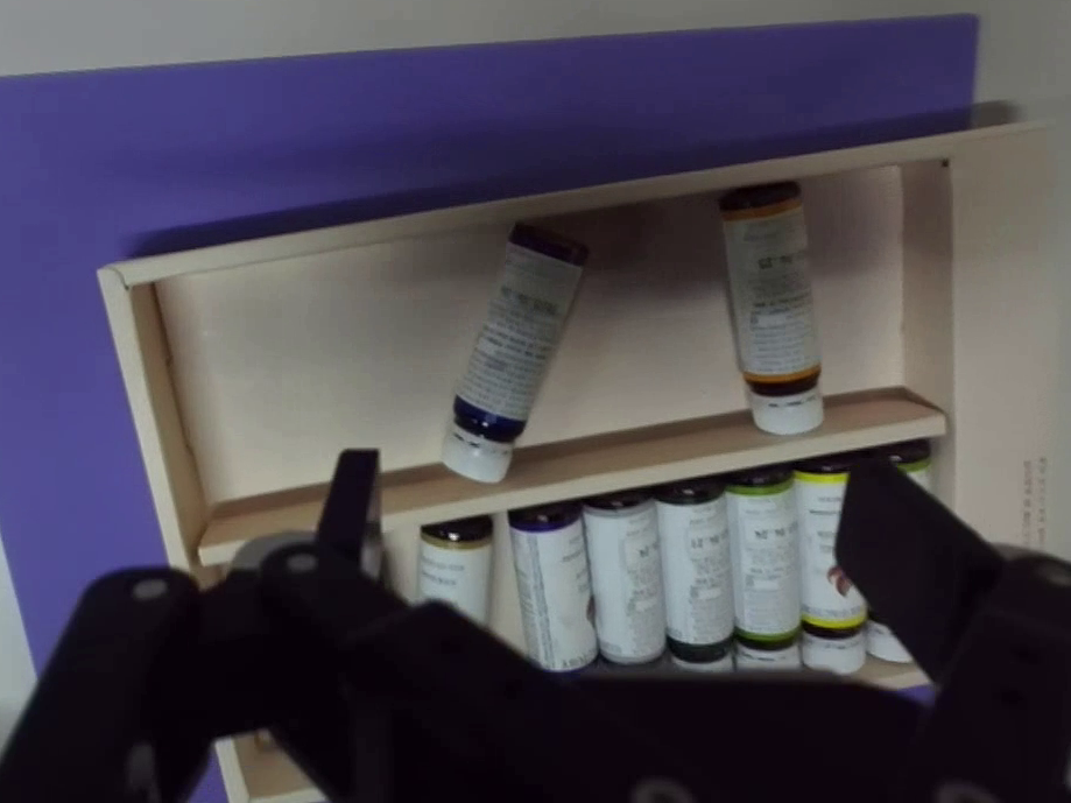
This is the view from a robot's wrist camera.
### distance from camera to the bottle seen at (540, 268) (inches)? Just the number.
10.0

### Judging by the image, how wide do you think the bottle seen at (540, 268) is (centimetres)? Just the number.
2.3

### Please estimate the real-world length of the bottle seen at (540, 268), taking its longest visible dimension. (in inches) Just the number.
3.1

